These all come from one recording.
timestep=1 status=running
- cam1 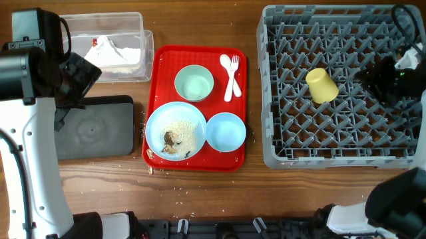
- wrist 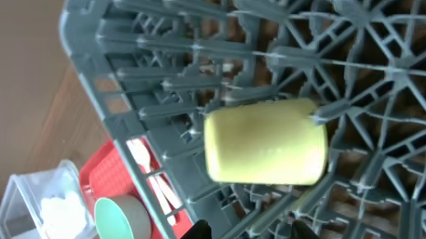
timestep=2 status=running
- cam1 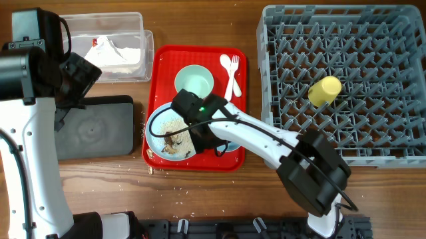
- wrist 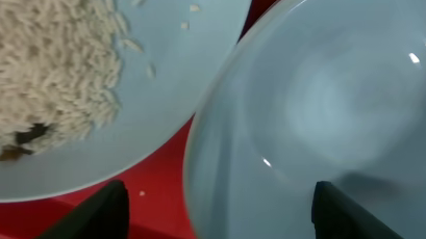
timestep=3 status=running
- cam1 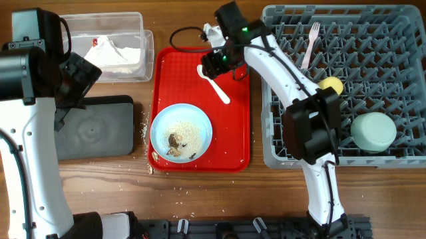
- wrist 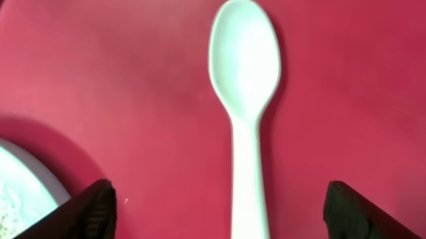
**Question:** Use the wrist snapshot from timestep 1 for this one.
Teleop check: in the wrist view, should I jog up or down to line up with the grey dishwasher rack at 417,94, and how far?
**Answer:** Up: 1.3 cm

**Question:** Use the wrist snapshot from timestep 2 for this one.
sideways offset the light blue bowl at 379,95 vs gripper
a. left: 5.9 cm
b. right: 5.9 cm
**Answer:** b. right: 5.9 cm

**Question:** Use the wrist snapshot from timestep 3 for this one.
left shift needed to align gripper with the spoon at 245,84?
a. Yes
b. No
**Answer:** b. No

